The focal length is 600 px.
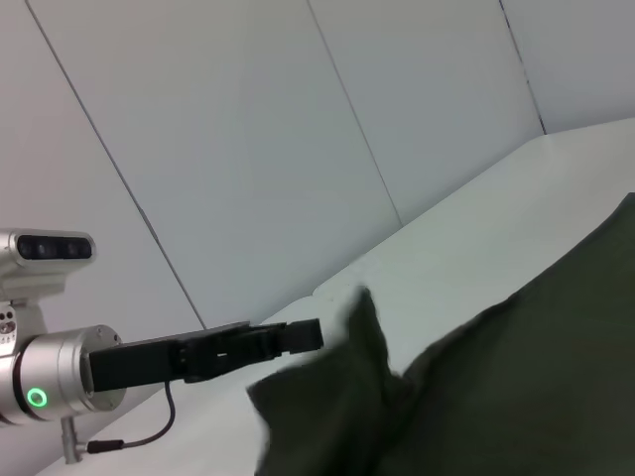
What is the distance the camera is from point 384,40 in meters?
1.015

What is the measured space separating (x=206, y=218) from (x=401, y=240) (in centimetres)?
30.7

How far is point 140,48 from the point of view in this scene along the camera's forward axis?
81.1cm

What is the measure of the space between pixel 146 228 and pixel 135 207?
3.1cm

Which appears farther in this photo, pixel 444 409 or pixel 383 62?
pixel 383 62

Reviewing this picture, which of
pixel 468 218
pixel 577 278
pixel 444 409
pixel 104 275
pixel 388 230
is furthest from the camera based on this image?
pixel 388 230

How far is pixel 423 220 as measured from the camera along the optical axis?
1.004m

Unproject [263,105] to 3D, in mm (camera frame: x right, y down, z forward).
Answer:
(-90, -205, 910)

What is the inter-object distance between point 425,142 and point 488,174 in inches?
5.20

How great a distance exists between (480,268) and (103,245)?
480mm

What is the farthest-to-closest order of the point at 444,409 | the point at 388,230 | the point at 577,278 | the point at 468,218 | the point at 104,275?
the point at 388,230 → the point at 468,218 → the point at 104,275 → the point at 577,278 → the point at 444,409

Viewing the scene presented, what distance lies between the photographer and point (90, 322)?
0.783 meters

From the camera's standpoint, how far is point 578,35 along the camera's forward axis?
40.36 inches

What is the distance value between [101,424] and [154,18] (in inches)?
21.33

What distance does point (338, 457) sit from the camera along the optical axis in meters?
0.439

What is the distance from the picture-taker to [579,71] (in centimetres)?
105.9

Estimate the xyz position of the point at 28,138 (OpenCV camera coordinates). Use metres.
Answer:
(-0.360, -0.125, 0.742)

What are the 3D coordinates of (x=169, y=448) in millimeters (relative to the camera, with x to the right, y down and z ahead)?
(-159, 216, 629)

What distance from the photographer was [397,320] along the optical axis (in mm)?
676

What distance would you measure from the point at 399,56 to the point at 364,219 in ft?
0.942

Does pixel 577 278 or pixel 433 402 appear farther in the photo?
pixel 577 278

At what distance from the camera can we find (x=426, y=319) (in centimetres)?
64.6

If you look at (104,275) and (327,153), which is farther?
(327,153)
